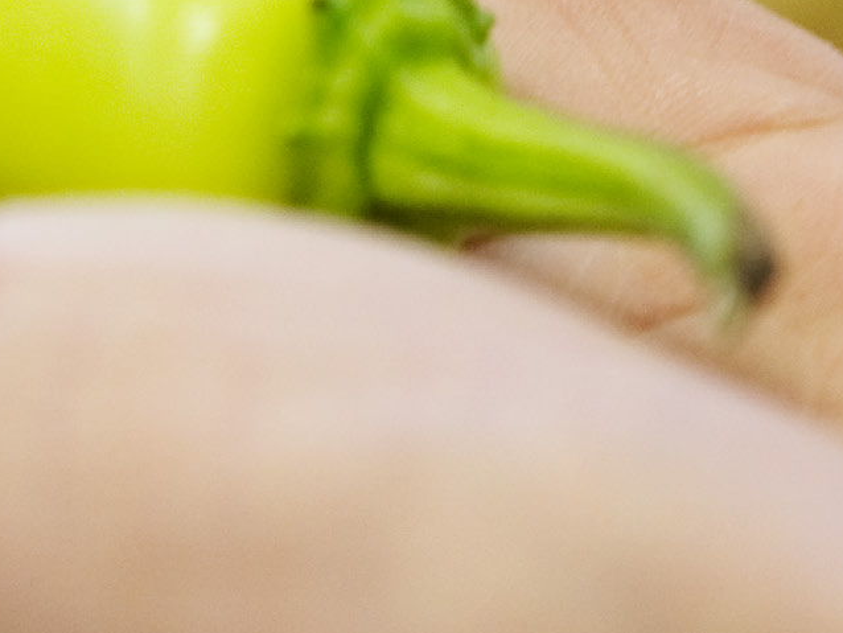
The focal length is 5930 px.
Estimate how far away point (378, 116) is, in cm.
32.9
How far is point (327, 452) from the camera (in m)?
0.29
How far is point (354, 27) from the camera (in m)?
0.33
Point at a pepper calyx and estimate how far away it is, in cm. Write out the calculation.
Position in the image: (489, 142)
Edges: (319, 52), (773, 275)
Size in pixels = √((773 - 319)² + (275 - 52)²) = 506 px
Actual size ≈ 2.8 cm
Distance from the camera = focal length × actual size / size in pixels = 5930 × 2.8 / 506 = 32.8 cm
